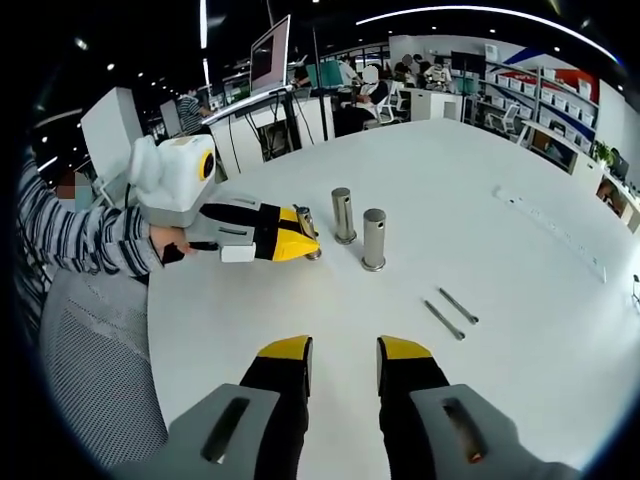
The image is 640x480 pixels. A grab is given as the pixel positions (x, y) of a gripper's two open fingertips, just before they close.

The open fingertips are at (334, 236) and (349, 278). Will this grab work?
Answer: No

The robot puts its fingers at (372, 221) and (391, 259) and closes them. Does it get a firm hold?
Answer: Yes

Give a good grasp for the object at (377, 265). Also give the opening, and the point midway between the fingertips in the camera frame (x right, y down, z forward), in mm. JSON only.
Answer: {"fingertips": [[352, 239], [395, 240]], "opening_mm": 41, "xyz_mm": [39, -4, 198]}

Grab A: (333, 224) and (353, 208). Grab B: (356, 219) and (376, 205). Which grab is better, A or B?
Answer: A

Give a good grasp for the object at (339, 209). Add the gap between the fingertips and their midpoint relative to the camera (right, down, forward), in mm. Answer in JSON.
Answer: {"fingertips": [[324, 218], [361, 214]], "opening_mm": 41, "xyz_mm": [11, -31, 231]}

